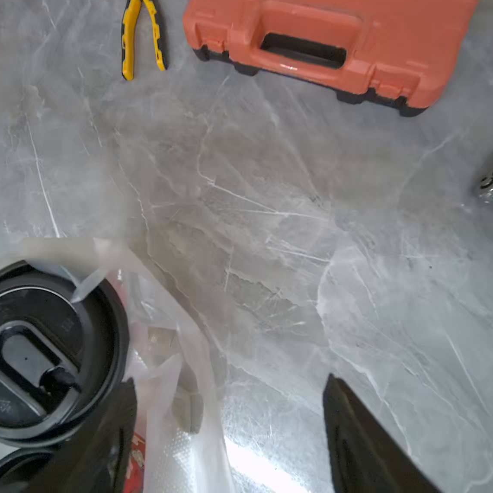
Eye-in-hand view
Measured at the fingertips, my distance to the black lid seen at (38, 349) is 94 mm.
